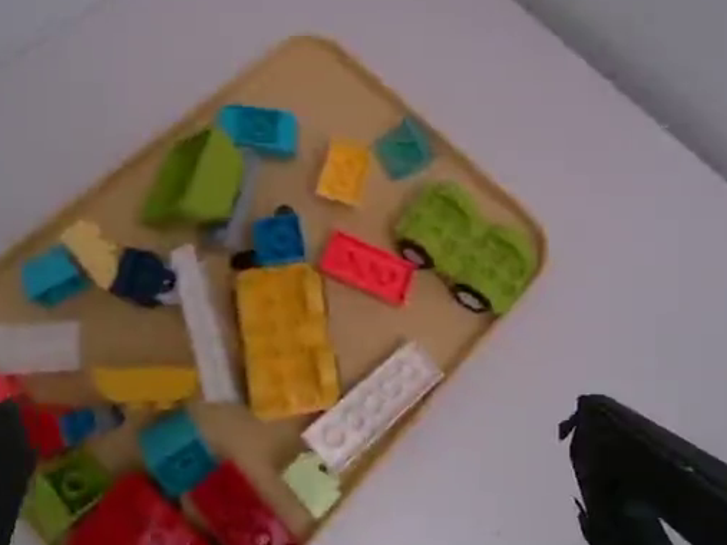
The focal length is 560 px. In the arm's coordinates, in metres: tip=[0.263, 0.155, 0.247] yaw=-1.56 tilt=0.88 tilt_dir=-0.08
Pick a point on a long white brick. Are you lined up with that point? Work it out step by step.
Long white brick: pixel (373, 403)
Spot straight below the gripper: (255, 460)
Gap right in the image ≈ 0.074 m
Gap up in the image ≈ 0.034 m
Image right, in the arm's axes = (cos(yaw), sin(yaw)) = (cos(-1.56), sin(-1.56)) = (0.011, -1.000)
Image up, in the arm's axes = (-sin(yaw), cos(yaw)) = (1.000, 0.011)
Move = gap right × image right + gap up × image up = 0.074 × (0.011, -1.000) + 0.034 × (1.000, 0.011) = (0.035, -0.074) m
New position = tip + move = (0.263, 0.155) + (0.035, -0.074) = (0.298, 0.081) m
Length of the move = √(0.035² + (-0.074)²) = 0.082 m
Lined up (within 0.02 m)? 0.082 ≥ 0.02, so no
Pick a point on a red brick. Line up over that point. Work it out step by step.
Red brick: pixel (366, 267)
Spot straight below the gripper: (255, 460)
Gap right in the image ≈ 0.073 m
Gap up in the image ≈ 0.125 m
Image right, in the arm's axes = (cos(yaw), sin(yaw)) = (cos(-1.56), sin(-1.56)) = (0.011, -1.000)
Image up, in the arm's axes = (-sin(yaw), cos(yaw)) = (1.000, 0.011)
Move = gap right × image right + gap up × image up = 0.073 × (0.011, -1.000) + 0.125 × (1.000, 0.011) = (0.126, -0.072) m
New position = tip + move = (0.263, 0.155) + (0.126, -0.072) = (0.389, 0.083) m
Length of the move = √(0.126² + (-0.072)²) = 0.145 m
Lined up already (within 0.02 m)? 0.145 ≥ 0.02, so no
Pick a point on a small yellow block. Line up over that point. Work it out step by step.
Small yellow block: pixel (343, 174)
Spot straight below the gripper: (255, 460)
Gap right in the image ≈ 0.057 m
Gap up in the image ≈ 0.190 m
Image right, in the arm's axes = (cos(yaw), sin(yaw)) = (cos(-1.56), sin(-1.56)) = (0.011, -1.000)
Image up, in the arm's axes = (-sin(yaw), cos(yaw)) = (1.000, 0.011)
Move = gap right × image right + gap up × image up = 0.057 × (0.011, -1.000) + 0.190 × (1.000, 0.011) = (0.191, -0.055) m
New position = tip + move = (0.263, 0.155) + (0.191, -0.055) = (0.454, 0.100) m
Length of the move = √(0.191² + (-0.055)²) = 0.199 m
Lined up already (within 0.02 m)? 0.199 ≥ 0.02, so no
